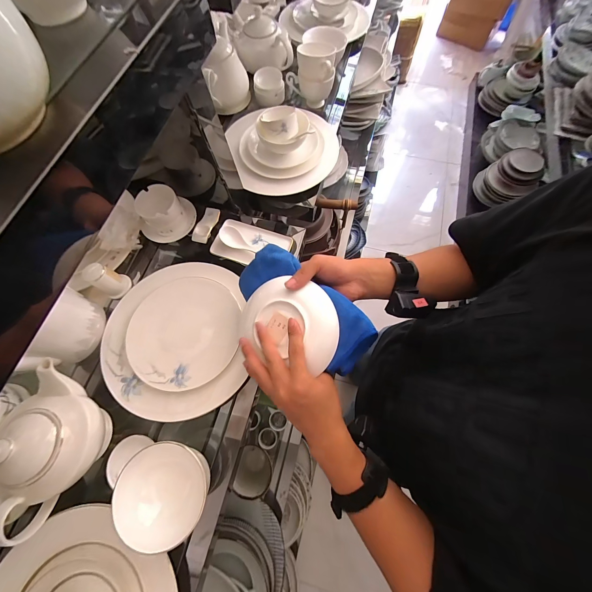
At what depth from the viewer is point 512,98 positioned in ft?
6.602

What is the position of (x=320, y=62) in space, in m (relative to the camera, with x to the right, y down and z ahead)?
(0.054, -0.512, 0.582)

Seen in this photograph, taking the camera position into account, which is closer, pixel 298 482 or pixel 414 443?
pixel 414 443

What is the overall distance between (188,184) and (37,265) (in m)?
0.295

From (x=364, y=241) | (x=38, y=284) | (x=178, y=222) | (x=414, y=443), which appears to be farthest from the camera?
(x=364, y=241)

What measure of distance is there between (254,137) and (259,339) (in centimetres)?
45.8

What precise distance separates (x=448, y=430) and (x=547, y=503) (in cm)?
8.8

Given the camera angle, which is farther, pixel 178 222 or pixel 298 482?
pixel 298 482

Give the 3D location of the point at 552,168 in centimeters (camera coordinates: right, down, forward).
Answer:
(145.4, -72.4, 150.4)

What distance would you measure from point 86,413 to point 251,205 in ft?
1.592

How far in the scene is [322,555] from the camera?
116.4cm

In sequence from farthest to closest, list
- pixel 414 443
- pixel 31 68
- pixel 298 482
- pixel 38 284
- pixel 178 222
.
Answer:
pixel 298 482 → pixel 178 222 → pixel 38 284 → pixel 414 443 → pixel 31 68

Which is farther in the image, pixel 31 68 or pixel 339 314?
pixel 339 314

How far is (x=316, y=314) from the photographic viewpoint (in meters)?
0.338

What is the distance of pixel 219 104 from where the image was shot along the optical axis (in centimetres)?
63.0

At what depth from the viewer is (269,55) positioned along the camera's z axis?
68.0cm

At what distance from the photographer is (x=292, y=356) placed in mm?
314

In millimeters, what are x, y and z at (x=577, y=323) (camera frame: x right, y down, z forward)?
(209, 20, 197)

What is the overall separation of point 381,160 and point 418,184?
39.4 cm

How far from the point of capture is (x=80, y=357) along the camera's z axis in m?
0.448

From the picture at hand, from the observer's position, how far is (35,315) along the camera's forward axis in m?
0.346

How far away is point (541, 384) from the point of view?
8.03 inches

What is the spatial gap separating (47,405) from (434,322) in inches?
20.94
